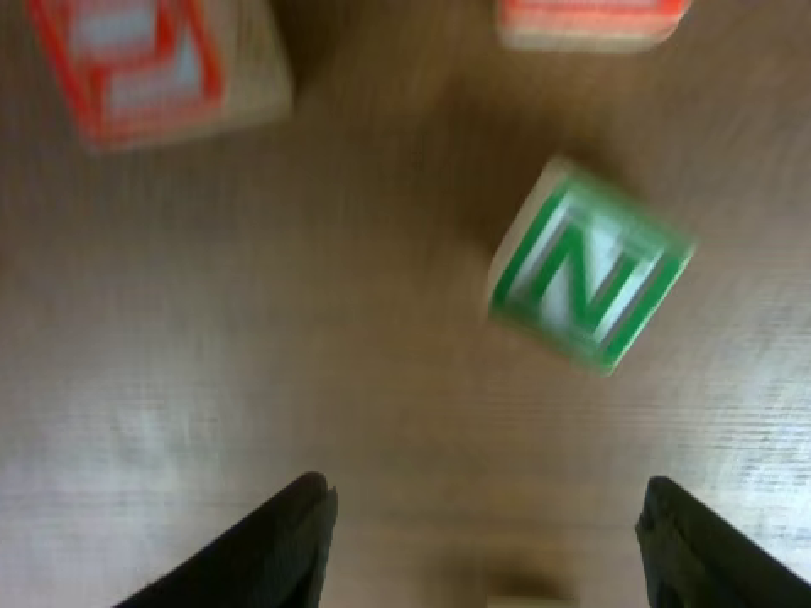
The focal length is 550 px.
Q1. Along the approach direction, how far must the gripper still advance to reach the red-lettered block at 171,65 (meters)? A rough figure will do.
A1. 0.03

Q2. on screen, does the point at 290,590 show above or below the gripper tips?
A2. below

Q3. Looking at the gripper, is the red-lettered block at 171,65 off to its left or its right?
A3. left

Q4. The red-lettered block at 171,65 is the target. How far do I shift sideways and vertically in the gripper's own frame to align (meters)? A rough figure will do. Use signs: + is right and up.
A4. [-0.06, 0.07]

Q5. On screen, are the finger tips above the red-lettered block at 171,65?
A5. no

